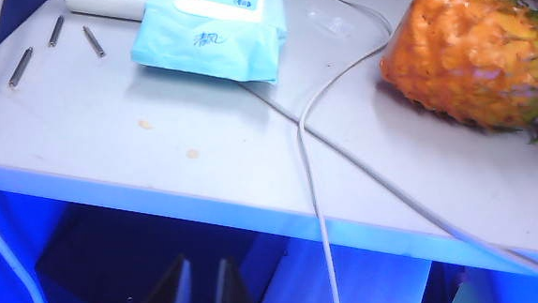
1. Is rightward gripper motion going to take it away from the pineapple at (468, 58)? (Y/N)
N
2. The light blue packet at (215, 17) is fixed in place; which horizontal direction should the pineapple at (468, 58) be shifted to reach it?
Left
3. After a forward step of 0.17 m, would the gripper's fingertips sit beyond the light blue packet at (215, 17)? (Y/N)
N
